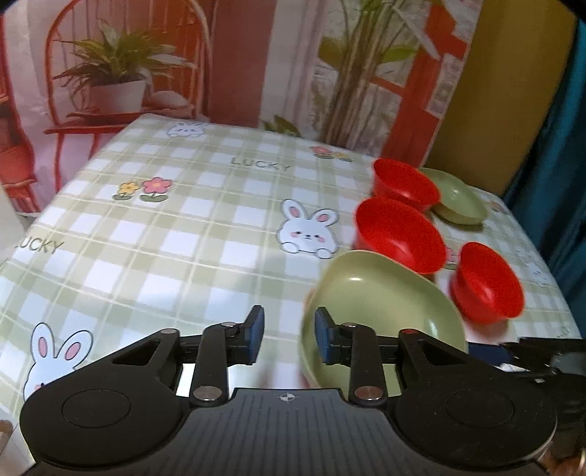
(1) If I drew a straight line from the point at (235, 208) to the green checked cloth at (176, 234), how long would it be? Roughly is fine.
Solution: 3 inches
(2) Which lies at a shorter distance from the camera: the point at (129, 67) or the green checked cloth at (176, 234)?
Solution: the green checked cloth at (176, 234)
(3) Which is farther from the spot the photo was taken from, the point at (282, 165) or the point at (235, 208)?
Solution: the point at (282, 165)
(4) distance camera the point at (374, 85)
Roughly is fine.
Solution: 18 inches
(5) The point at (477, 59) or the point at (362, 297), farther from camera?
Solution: the point at (477, 59)
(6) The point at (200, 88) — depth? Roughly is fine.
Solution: 18 inches
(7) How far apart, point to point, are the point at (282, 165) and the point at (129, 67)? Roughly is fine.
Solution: 16 inches
